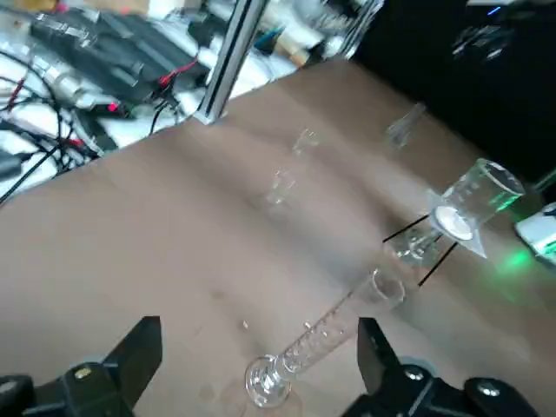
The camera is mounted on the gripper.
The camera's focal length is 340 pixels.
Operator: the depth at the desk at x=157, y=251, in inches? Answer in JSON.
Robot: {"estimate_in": 18.5}
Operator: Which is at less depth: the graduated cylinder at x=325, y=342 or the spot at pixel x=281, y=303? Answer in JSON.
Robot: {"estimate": "graduated cylinder at x=325, y=342"}
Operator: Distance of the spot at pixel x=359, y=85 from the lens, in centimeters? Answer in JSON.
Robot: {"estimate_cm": 144.2}
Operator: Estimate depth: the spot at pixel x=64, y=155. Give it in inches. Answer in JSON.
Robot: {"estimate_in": 20.4}
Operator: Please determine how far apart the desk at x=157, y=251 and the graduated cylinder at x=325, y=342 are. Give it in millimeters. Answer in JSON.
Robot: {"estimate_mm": 271}
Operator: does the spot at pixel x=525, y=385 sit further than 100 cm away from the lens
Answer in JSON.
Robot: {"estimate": false}
